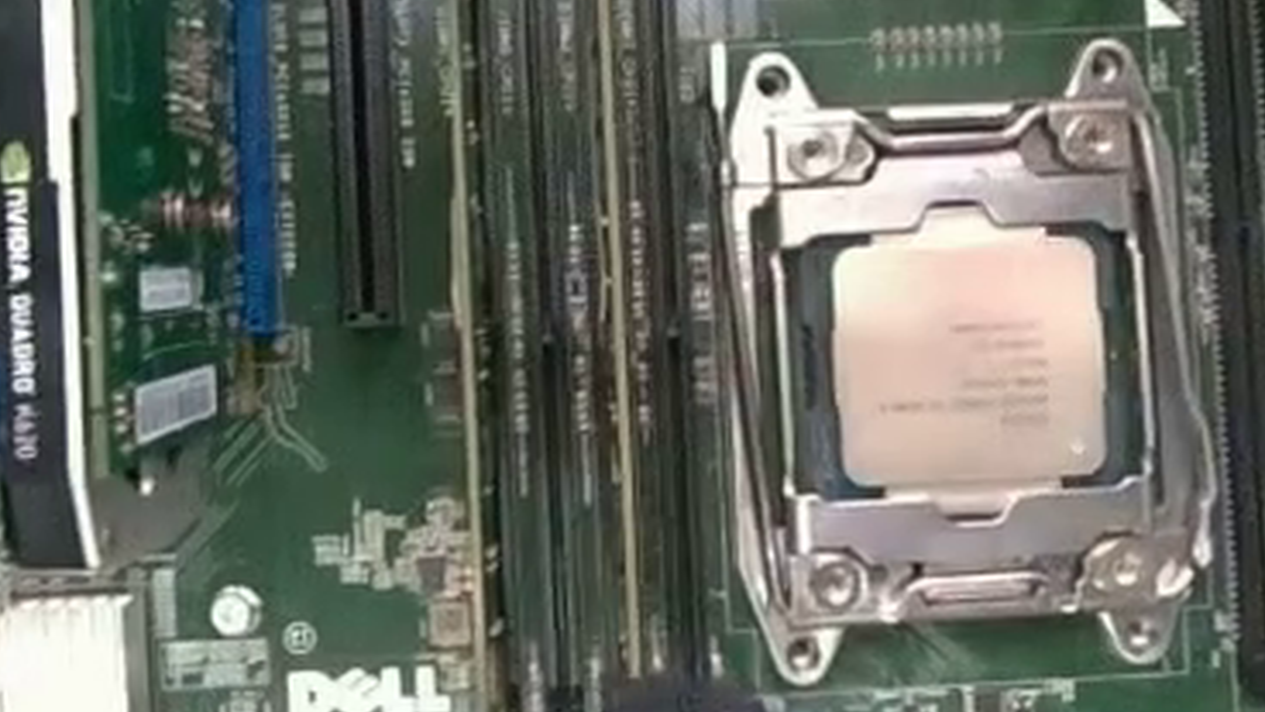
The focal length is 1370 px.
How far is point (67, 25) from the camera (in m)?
0.158
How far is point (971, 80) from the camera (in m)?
0.227
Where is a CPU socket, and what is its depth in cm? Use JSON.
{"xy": [967, 424], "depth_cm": 21.9}
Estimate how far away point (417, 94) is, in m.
0.228
